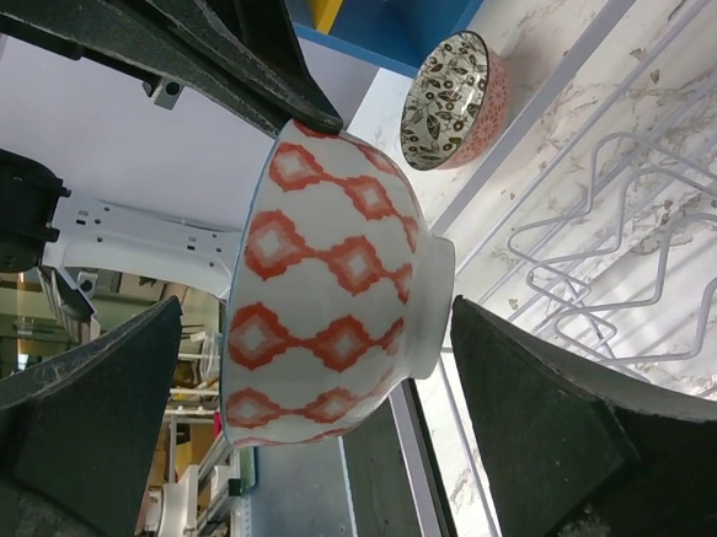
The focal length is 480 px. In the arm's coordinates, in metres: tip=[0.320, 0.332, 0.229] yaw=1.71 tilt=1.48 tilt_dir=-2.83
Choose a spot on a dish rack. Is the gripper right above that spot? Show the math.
Dish rack: at (616, 288)
Going straight down, the gripper lands at: (710, 380)
Offset right in the image ≈ -0.029 m
Offset up in the image ≈ 0.062 m
Image right, in the arm's axes = (cos(yaw), sin(yaw)) = (cos(1.71), sin(1.71)) = (-0.139, 0.990)
Image up, in the arm's axes = (-sin(yaw), cos(yaw)) = (-0.990, -0.139)
Move = offset right × image right + offset up × image up = -0.029 × (-0.139, 0.990) + 0.062 × (-0.990, -0.139) = (-0.057, -0.037) m
Goal = tip + move = (0.320, 0.332) + (-0.057, -0.037) = (0.263, 0.295) m
Length of the move = √((-0.057)² + (-0.037)²) = 0.068 m
Lined up (within 0.02 m)? 0.068 ≥ 0.02, so no
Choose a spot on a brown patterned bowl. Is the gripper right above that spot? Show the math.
Brown patterned bowl: at (455, 109)
Going straight down, the gripper lands at: (710, 380)
Offset right in the image ≈ -0.108 m
Offset up in the image ≈ 0.273 m
Image right, in the arm's axes = (cos(yaw), sin(yaw)) = (cos(1.71), sin(1.71)) = (-0.139, 0.990)
Image up, in the arm's axes = (-sin(yaw), cos(yaw)) = (-0.990, -0.139)
Move = offset right × image right + offset up × image up = -0.108 × (-0.139, 0.990) + 0.273 × (-0.990, -0.139) = (-0.255, -0.145) m
Goal = tip + move = (0.320, 0.332) + (-0.255, -0.145) = (0.065, 0.187) m
Length of the move = √((-0.255)² + (-0.145)²) = 0.293 m
Lined up (within 0.02 m)? 0.293 ≥ 0.02, so no
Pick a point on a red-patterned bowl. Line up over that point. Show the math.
Red-patterned bowl: at (341, 297)
Going straight down, the gripper lands at: (710, 380)
Offset right in the image ≈ 0.028 m (as if seen from straight overhead; perspective puts the point's pixel left of the landing spot)
Offset up in the image ≈ -0.008 m (as if seen from straight overhead; perspective puts the point's pixel above the landing spot)
Image right, in the arm's axes = (cos(yaw), sin(yaw)) = (cos(1.71), sin(1.71)) = (-0.139, 0.990)
Image up, in the arm's axes = (-sin(yaw), cos(yaw)) = (-0.990, -0.139)
Move = offset right × image right + offset up × image up = 0.028 × (-0.139, 0.990) + (-0.008) × (-0.990, -0.139) = (0.004, 0.029) m
Goal = tip + move = (0.320, 0.332) + (0.004, 0.029) = (0.324, 0.361) m
Length of the move = √(0.004² + 0.029²) = 0.029 m
Lined up already (within 0.02 m)? 0.029 ≥ 0.02, so no
